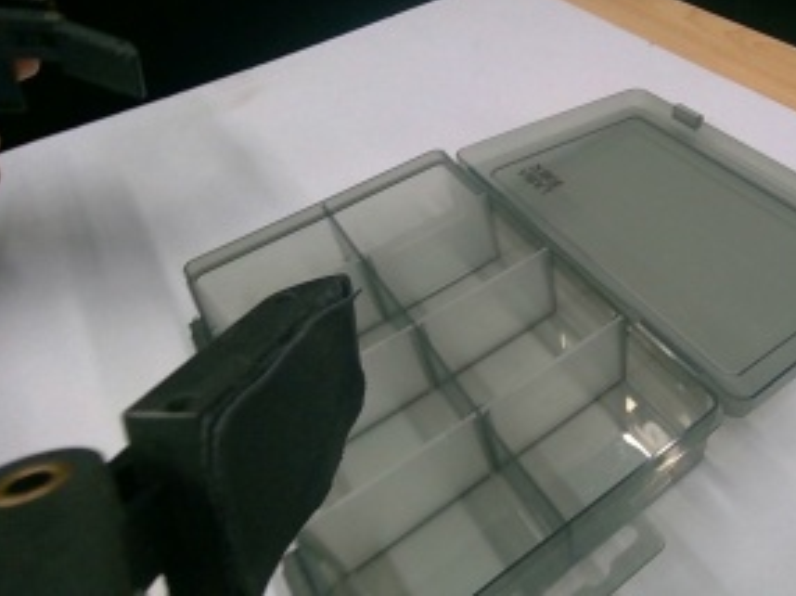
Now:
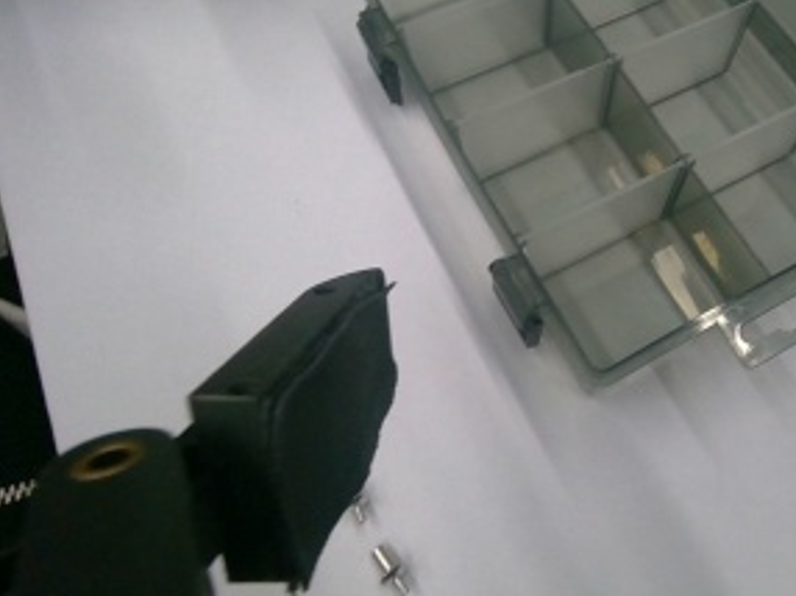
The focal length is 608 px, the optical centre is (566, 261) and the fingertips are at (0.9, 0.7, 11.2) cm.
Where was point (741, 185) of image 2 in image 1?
[581, 418]
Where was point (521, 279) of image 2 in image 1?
[323, 579]
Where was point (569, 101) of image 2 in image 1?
[392, 369]
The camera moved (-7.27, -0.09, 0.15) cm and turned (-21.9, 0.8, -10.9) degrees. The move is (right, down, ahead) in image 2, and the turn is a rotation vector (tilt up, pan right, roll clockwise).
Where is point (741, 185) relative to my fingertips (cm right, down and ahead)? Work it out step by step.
In image 1: (581, 418)
Lens distortion: small
With the camera's turn undone = (581, 418) rotated by (21.9, -0.8, 10.9) degrees = (565, 182)
Parallax in x = 565 - 741 = -176 px
Pixels from centre = 565 - 566 = -1 px
Depth = (focal length · move right - pixels from centre · move ahead) / parallax = (608 · (-7.27) - (-1) · 0.15) / (-176) = (-4420.16 - (-0.15)) / (-176) = -4420.01 / (-176) = 25.1 cm
Right of the camera = (x - centre x) · depth / focal length = (741 - 566) · 25.1 / 608 = 7.2 cm
Down from the camera = (y - centre y) · depth / focal length = (185 - 261) · 25.1 / 608 = -3.1 cm
Offset = (right, down, depth) - fingertips = (7.2, -3.1, 25.1) - (0.9, 0.7, 11.2) = (6.3, -3.8, 13.9) cm
Between the fingers? no
